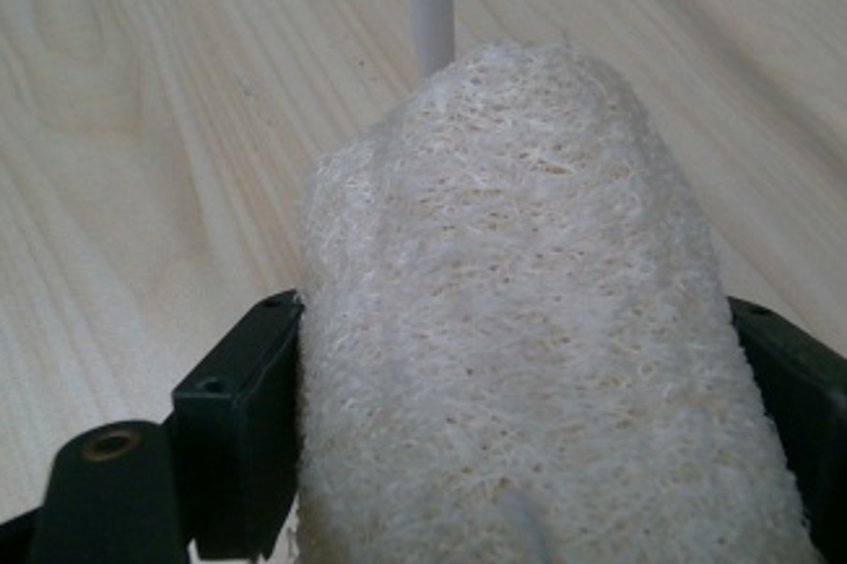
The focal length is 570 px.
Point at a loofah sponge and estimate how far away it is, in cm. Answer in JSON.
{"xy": [541, 448], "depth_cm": 5.8}
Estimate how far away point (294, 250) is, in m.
0.14
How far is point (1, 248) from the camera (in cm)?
14.8
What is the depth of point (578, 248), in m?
0.07
